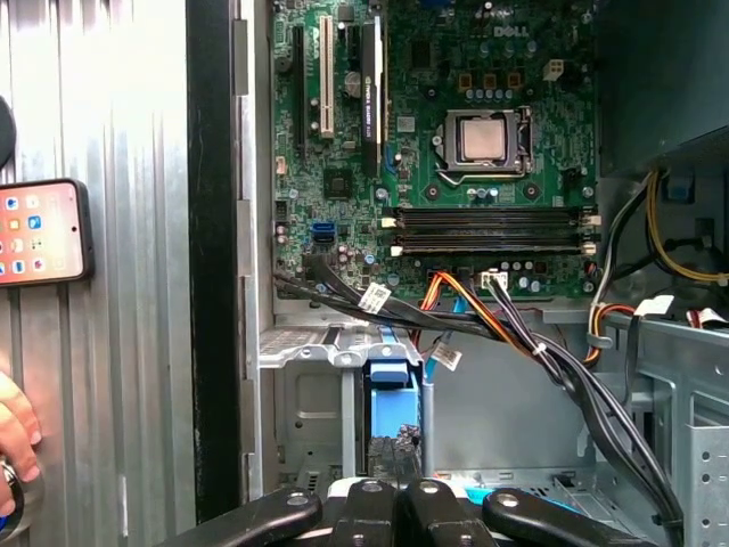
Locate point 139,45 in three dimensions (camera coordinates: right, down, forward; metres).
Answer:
(-0.180, -0.186, 0.356)

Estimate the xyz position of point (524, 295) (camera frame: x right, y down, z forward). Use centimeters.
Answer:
(12.2, 1.3, 34.3)

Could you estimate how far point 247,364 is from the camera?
0.191 metres

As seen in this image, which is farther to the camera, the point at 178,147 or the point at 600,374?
the point at 178,147

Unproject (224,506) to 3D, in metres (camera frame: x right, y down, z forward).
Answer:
(-0.058, 0.094, 0.185)

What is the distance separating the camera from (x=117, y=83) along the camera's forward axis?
1.166ft

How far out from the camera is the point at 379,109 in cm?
27.1

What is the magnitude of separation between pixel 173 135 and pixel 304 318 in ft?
0.588

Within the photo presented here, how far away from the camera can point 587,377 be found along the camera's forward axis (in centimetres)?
28.0

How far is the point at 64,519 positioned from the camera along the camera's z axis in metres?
0.363

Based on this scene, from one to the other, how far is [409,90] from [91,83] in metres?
0.252

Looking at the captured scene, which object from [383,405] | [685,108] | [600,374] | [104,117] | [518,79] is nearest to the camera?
[383,405]

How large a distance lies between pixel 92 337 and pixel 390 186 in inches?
10.45

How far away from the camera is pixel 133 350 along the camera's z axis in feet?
1.179

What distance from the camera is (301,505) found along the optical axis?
102mm

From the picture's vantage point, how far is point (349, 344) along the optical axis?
22.1cm

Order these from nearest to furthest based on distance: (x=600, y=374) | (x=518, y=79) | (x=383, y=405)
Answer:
1. (x=383, y=405)
2. (x=600, y=374)
3. (x=518, y=79)

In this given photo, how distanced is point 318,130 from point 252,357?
0.204 metres

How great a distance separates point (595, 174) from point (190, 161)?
0.295 m

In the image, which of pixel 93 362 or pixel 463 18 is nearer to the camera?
pixel 463 18

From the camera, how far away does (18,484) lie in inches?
13.63

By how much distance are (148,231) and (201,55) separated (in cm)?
21.1

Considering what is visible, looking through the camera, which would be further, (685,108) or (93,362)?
(93,362)
